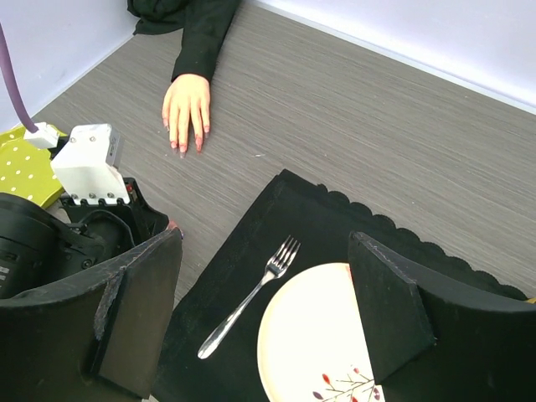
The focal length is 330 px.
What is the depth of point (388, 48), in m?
0.654
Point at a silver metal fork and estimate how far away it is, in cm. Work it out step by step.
Pixel: (278, 264)
Endpoints: (200, 357), (297, 241)
Size in pixels = √((297 - 200)² + (357 - 241)²) = 151 px
Physical size ≈ 19.8 cm
Distance from the camera = focal length × physical size / size in pixels = 330 × 19.8 / 151 = 43.3 cm
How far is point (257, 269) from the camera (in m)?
0.457
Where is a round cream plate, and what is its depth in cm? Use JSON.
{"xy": [311, 347], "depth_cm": 40.1}
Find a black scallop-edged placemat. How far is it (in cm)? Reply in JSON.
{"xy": [295, 207], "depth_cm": 49.5}
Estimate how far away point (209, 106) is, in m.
0.608
